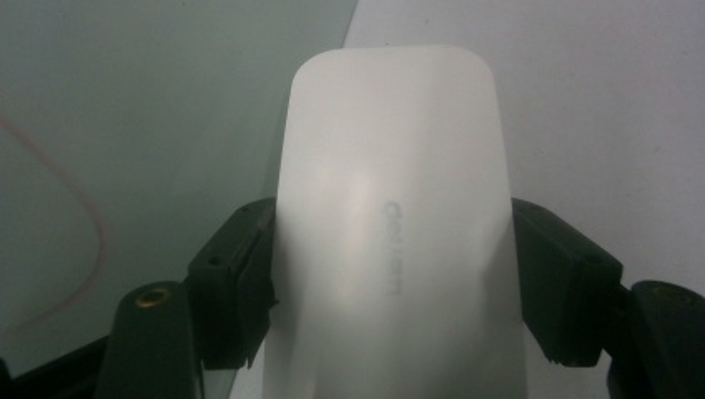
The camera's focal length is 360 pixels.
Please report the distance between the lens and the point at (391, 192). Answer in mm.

About 86 mm

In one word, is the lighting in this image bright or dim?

Dim

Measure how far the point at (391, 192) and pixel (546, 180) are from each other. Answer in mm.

About 66 mm

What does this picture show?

A smooth white object with rounded corners and faint lettering is held between two dark gripper fingers above a pale surface.

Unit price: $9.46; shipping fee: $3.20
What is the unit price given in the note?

The unit price is $9.46.

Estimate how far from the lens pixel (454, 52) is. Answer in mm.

About 94 mm

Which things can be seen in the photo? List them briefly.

White rounded object, two dark gripper fingers, pale surface, faint reddish curved line

